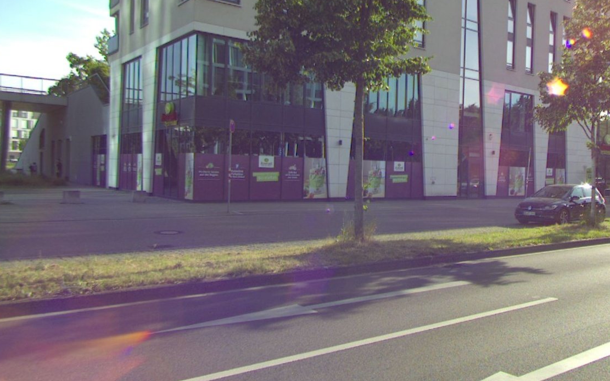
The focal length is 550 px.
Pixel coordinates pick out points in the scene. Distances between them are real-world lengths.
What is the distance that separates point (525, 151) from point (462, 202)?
374 inches

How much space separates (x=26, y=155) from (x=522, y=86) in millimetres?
49244

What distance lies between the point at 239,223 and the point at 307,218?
268 centimetres

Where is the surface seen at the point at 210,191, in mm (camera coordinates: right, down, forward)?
(-3886, 18, 23265)

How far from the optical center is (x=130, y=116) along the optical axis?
1176 inches

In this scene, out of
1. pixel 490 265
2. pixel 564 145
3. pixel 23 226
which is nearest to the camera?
pixel 490 265

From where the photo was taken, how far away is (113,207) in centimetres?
2017

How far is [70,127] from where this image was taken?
41.3 metres

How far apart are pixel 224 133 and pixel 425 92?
1213 centimetres

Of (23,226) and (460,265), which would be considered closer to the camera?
(460,265)

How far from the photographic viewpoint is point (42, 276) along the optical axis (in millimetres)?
7324

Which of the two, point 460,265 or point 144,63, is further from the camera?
point 144,63

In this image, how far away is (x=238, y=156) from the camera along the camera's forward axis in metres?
23.9

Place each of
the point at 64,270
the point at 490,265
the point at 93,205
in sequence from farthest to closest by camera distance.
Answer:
the point at 93,205, the point at 490,265, the point at 64,270

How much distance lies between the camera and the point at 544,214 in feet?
59.0

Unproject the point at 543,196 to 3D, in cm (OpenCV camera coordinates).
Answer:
(856, 20, 1877)

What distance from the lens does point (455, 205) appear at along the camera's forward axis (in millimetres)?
26438

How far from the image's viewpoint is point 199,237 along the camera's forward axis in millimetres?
13870

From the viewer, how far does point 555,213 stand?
17.8 m

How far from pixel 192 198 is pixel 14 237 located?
9977 mm

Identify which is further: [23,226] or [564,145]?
[564,145]

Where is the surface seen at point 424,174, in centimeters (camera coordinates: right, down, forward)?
(673, -87, 3002)

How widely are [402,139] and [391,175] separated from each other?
1.96 metres
